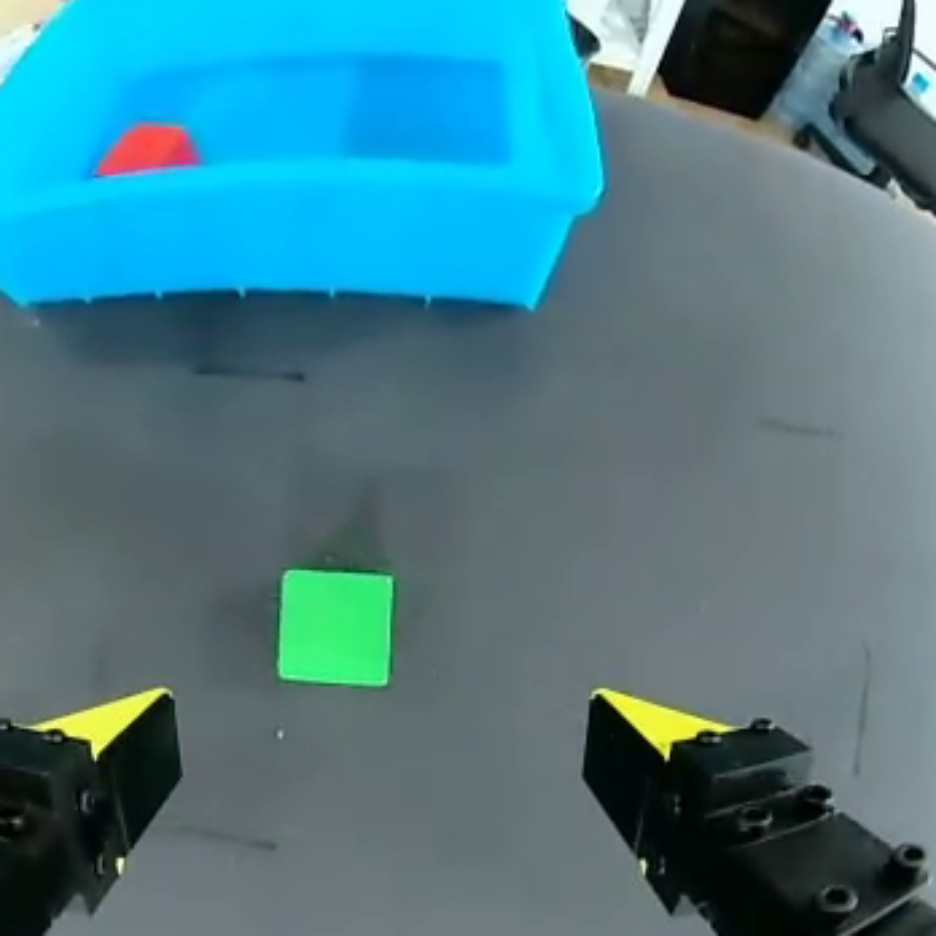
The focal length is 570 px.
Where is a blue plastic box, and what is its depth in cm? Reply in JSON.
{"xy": [380, 100], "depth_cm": 21.1}
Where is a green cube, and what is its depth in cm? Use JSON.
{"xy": [334, 625], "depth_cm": 14.3}
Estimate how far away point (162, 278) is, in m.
0.180
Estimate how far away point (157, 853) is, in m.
0.156
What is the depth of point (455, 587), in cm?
17.4
